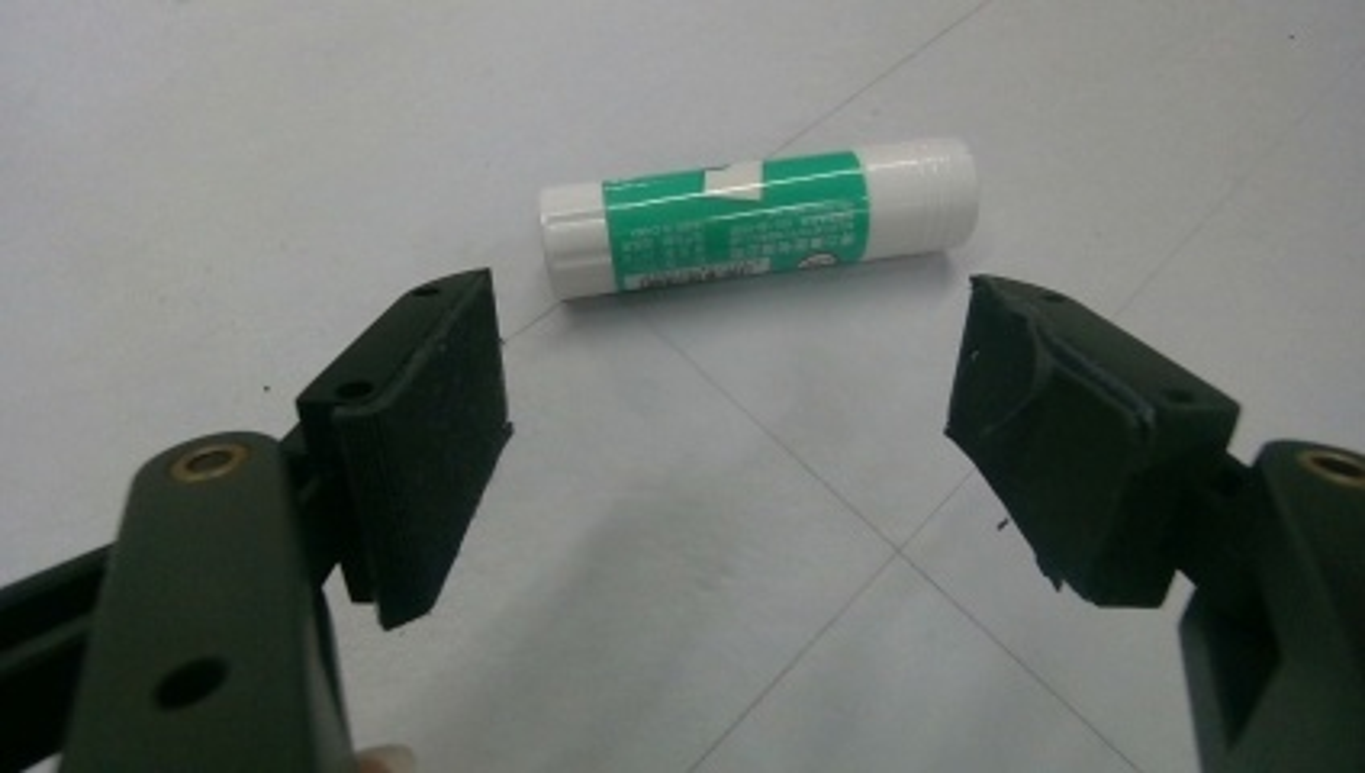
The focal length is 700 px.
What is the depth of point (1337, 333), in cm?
15.7
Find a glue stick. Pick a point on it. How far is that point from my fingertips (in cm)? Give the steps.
Where the fingertips would meet: pixel (713, 356), depth ≈ 10.8 cm
Glue stick: pixel (874, 201), depth ≈ 15.3 cm
Ahead = object depth - fingertip depth = 15.3 - 10.8 = 4.5 cm
Right of the fingertips ≈ 3.7 cm
Down from the fingertips ≈ -3.6 cm
Straight-line distance = sqrt(ahead^2 + right^2 + down^2) = sqrt(4.5^2 + 3.7^2 + (-3.6)^2) = 6.8 cm
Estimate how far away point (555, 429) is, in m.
0.15
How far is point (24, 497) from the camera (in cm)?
14.5
